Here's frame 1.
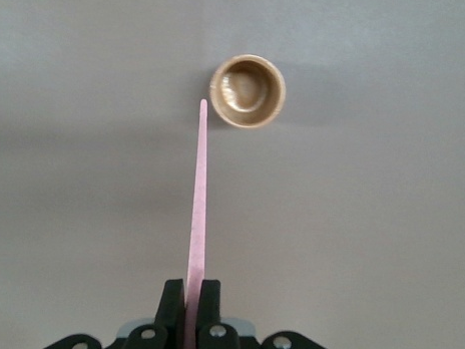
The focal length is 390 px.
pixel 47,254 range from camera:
24 inches
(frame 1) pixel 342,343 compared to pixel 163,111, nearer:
Pixel 163,111
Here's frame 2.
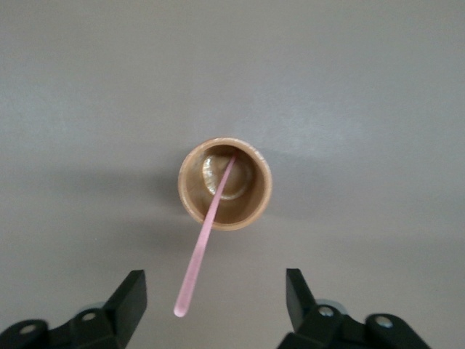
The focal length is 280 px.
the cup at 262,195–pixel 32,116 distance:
13 inches
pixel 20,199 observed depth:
15 inches
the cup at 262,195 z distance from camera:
10 inches
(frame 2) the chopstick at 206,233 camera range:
8 inches
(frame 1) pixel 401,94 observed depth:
21 inches
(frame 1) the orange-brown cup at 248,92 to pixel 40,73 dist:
12 inches
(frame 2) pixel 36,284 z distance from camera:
15 inches
